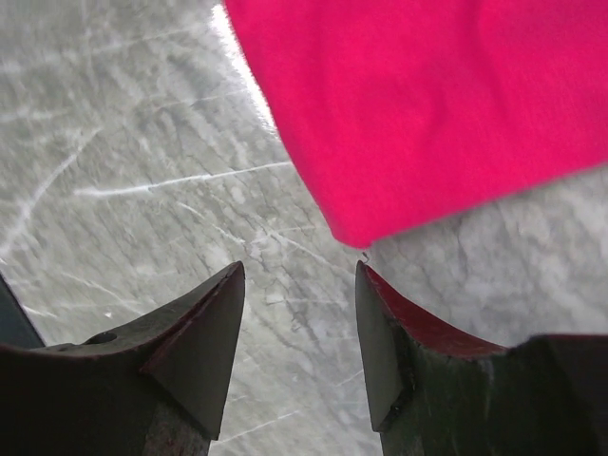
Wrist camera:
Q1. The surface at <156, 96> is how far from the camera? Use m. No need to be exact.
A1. 0.20 m

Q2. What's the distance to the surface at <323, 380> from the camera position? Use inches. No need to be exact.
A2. 8 in

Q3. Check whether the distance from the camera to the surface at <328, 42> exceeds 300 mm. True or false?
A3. false

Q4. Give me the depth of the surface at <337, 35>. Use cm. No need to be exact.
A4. 15 cm

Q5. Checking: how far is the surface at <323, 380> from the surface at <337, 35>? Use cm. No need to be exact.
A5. 18 cm

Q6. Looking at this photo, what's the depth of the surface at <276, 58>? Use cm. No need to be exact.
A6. 16 cm

